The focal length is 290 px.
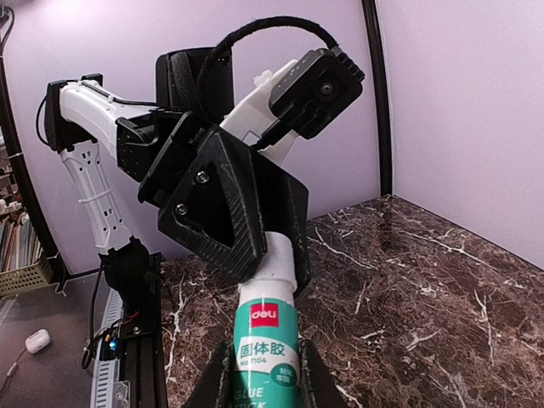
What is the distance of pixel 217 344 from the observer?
42.7cm

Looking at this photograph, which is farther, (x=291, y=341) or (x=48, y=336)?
(x=48, y=336)

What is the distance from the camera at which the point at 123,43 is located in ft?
1.809

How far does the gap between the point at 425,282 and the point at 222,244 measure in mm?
487

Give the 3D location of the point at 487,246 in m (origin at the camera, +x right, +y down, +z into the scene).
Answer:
(0.496, 0.092, 0.512)

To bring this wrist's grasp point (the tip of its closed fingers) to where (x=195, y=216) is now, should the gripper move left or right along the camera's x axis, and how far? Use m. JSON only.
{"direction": "left", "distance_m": 0.038}

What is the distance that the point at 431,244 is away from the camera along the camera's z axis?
57.3cm

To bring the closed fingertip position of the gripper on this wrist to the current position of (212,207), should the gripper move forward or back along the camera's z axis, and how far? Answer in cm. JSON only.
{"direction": "forward", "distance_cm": 6.2}

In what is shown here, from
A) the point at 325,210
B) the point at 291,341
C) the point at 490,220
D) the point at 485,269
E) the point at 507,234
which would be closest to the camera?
the point at 291,341

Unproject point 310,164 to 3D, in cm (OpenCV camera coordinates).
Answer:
(13.1, -11.3, 80.9)

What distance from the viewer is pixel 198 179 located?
0.490ft

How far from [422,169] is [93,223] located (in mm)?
806

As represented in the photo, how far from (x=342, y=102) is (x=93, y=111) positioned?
11.93 inches

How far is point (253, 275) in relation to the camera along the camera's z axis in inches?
4.19

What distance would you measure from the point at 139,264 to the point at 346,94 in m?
0.462

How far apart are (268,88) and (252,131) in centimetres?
2.9

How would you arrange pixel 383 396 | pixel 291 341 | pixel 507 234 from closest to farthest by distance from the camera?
pixel 291 341 < pixel 383 396 < pixel 507 234

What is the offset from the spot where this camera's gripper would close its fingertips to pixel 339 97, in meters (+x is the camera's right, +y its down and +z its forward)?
(0.043, -0.113, 0.062)

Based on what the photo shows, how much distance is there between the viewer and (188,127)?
166mm

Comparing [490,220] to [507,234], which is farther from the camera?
[490,220]

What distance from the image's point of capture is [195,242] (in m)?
0.137

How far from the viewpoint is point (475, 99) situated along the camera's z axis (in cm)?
50.0

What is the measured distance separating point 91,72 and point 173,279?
519 mm

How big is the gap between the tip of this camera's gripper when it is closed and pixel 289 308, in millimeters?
19

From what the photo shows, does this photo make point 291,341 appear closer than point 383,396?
Yes

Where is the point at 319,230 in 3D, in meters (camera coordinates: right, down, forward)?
(0.139, 0.066, 0.725)

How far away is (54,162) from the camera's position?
583 millimetres
